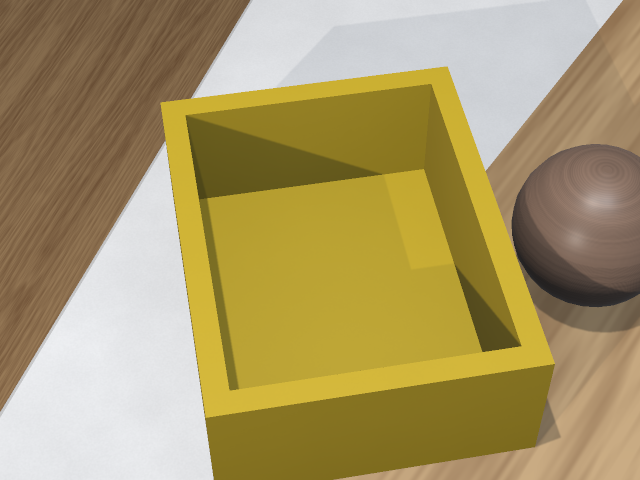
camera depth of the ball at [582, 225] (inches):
16.0
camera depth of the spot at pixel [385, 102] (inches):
17.8
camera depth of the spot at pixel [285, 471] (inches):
15.4
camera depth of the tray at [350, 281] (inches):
17.6
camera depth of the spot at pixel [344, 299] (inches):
17.4
